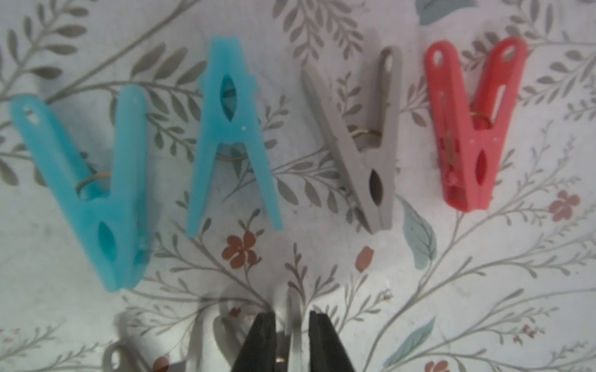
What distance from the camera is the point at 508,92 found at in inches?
3.66

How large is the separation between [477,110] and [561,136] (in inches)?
1.83

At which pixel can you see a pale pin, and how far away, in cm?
[293, 341], 10.5 cm

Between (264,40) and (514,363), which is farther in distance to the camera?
(514,363)

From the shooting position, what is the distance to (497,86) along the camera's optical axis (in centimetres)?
9.8

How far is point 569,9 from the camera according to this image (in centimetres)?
10.3

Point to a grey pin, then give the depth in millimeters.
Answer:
(371, 165), 88 millimeters

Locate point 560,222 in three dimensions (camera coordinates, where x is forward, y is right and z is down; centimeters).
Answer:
(12.5, 11.8, 1.5)

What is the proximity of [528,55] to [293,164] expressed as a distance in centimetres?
9.8

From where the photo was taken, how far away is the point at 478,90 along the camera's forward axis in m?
0.103

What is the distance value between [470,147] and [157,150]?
104mm

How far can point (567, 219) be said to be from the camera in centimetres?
12.6

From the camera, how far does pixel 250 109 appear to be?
0.077 meters

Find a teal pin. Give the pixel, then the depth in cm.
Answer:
[103,191], 8.1 cm

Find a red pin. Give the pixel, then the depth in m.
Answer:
(474, 126), 0.097 m

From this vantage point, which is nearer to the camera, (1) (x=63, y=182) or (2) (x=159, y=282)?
(1) (x=63, y=182)

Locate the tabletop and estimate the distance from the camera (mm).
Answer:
(536, 316), 136 mm

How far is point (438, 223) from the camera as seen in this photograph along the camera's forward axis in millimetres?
113

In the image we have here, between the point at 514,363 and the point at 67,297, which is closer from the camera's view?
the point at 67,297

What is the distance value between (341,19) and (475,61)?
2.10 inches

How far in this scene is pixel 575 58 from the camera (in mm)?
108

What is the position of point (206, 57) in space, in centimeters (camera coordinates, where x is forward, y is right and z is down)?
(8.3, -2.9, -3.7)
